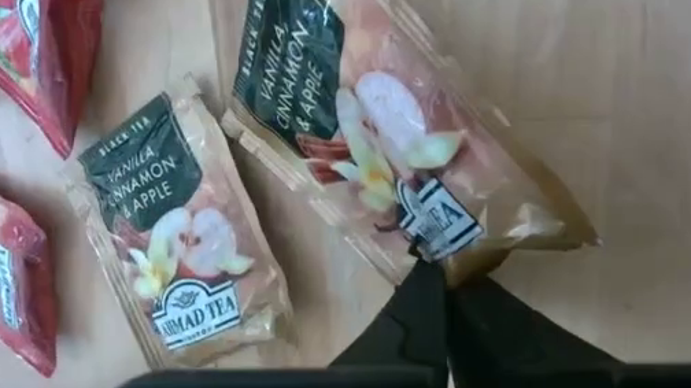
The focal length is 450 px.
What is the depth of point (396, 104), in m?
0.09
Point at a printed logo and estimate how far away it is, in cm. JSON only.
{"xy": [198, 311], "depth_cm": 12.5}
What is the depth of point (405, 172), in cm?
9.0
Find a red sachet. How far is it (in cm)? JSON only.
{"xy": [3, 280], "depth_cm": 15.4}
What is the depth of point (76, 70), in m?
0.12
